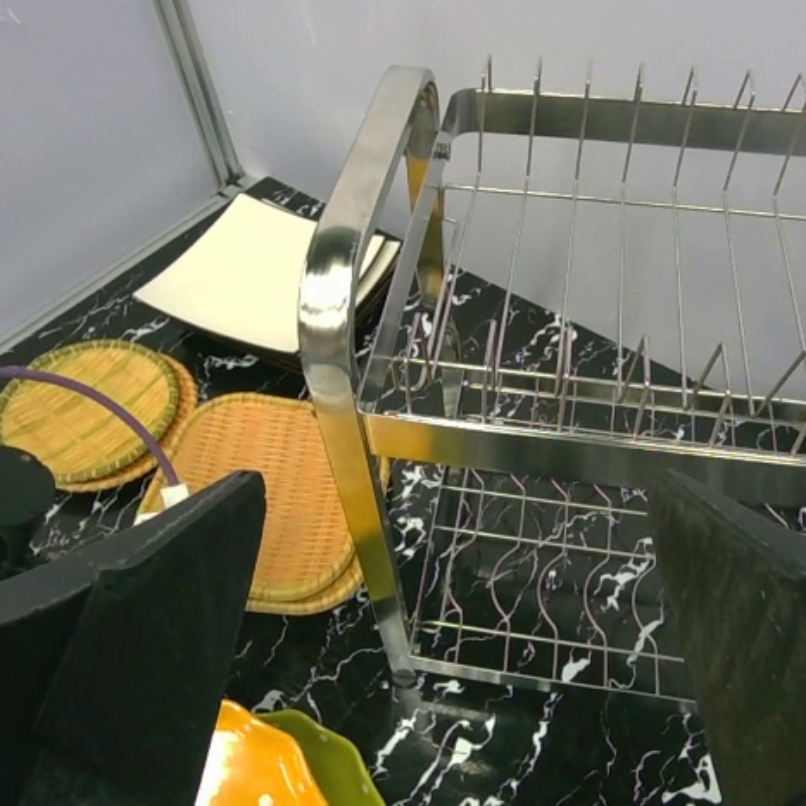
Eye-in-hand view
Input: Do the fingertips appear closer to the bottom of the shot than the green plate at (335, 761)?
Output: No.
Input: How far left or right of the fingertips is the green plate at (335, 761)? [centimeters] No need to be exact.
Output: Should be 9 centimeters left.
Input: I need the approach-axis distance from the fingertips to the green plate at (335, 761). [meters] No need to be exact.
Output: Estimated 0.03 meters.
